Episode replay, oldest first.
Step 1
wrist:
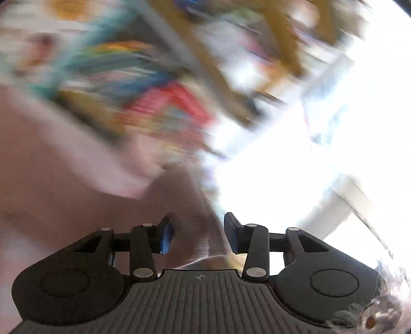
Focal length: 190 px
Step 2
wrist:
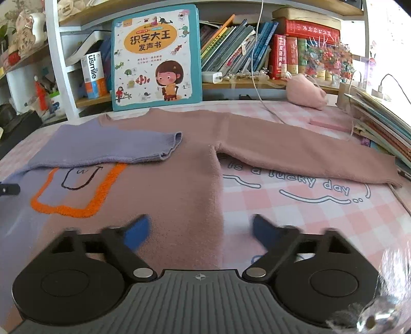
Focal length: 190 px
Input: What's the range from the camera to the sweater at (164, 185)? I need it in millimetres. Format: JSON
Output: {"result_mm": 205}
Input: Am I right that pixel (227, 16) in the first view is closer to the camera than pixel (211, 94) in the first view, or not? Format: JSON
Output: {"result": true}
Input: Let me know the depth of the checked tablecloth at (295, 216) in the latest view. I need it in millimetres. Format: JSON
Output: {"result_mm": 164}
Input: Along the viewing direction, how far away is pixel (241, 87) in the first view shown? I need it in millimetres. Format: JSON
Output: {"result_mm": 492}
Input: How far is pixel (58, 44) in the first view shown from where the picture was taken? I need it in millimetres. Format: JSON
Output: {"result_mm": 242}
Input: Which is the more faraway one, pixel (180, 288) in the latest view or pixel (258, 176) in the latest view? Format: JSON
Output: {"result": "pixel (258, 176) in the latest view"}
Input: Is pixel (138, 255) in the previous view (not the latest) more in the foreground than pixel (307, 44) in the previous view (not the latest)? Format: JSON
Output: {"result": true}
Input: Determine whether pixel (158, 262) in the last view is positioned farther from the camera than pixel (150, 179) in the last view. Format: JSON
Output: {"result": false}
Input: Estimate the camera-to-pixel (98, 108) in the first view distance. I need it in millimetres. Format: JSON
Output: {"result_mm": 382}
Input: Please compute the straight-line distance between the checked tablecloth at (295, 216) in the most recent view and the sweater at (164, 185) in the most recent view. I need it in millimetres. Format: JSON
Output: {"result_mm": 138}
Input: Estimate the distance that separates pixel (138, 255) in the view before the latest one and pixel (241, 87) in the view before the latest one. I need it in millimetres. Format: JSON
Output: {"result_mm": 520}
